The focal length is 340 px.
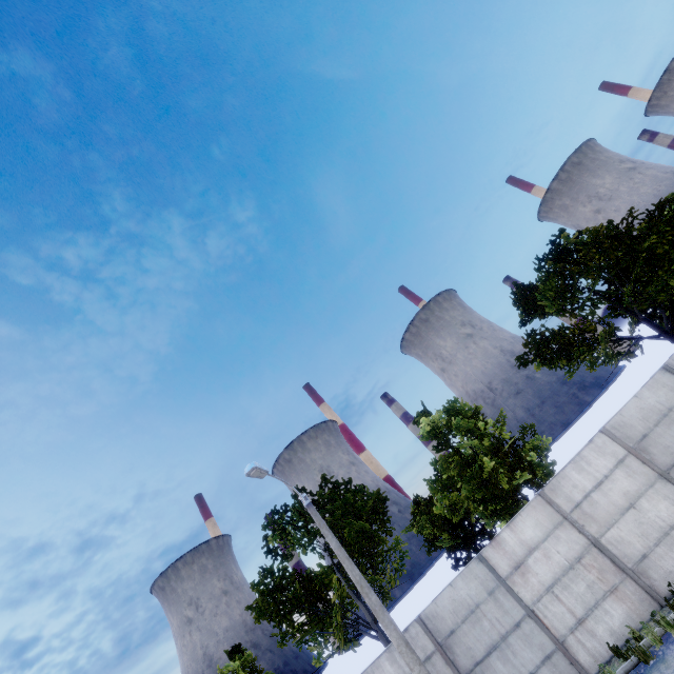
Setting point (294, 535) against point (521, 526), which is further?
point (294, 535)

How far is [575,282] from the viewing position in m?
13.6

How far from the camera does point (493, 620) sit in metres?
10.4

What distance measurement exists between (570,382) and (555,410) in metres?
7.09

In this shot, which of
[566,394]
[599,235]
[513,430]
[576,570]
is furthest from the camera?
[513,430]

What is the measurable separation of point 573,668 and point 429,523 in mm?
6657

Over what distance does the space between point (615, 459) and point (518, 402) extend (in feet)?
241

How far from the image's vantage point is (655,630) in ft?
28.2

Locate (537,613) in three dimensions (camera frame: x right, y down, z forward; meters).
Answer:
(6.03, 8.31, 10.12)

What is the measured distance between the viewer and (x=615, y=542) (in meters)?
10.0

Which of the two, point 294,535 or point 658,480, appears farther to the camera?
point 294,535

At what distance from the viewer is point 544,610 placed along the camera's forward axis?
10094 millimetres

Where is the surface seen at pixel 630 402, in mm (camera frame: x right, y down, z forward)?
(9648, 2165, 11086)

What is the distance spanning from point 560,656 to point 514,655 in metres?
1.23

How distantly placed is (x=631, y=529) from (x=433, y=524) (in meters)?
7.88

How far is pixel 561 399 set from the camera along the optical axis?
2773 inches

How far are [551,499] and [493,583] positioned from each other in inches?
128

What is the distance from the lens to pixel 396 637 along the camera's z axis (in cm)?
1001

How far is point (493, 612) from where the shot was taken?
10508 mm

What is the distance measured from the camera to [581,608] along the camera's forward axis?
9.82m

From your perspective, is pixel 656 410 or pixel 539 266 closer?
pixel 656 410

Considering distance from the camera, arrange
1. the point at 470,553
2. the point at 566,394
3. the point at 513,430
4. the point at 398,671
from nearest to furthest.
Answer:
the point at 398,671 < the point at 470,553 < the point at 566,394 < the point at 513,430

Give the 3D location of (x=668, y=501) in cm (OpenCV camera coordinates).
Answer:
(977, 486, 994)
